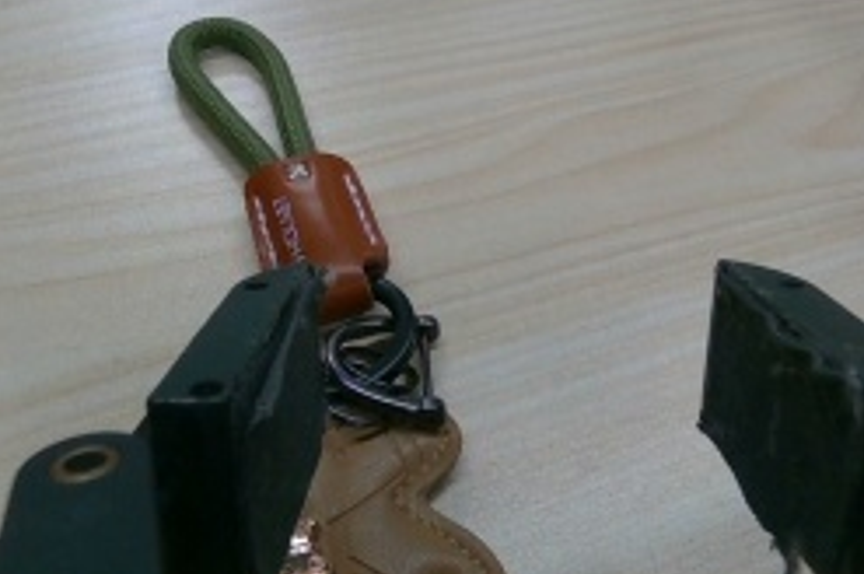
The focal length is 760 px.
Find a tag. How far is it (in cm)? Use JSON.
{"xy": [313, 222], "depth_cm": 15.3}
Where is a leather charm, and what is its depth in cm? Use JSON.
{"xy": [414, 568], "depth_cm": 11.7}
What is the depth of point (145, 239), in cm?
16.1
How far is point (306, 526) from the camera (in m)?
0.12
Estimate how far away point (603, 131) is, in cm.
19.6
